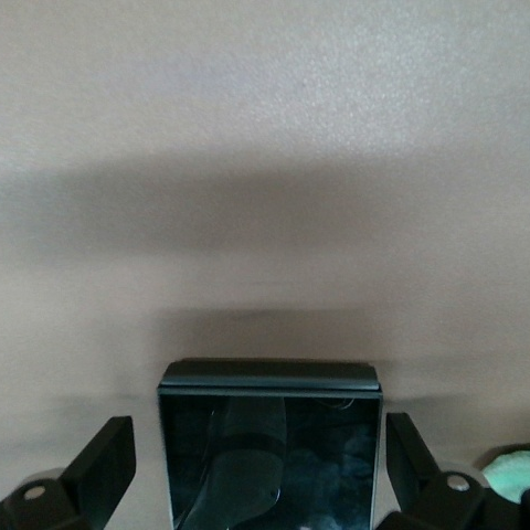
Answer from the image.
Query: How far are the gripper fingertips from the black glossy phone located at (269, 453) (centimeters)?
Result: It measures 1.8 centimeters.
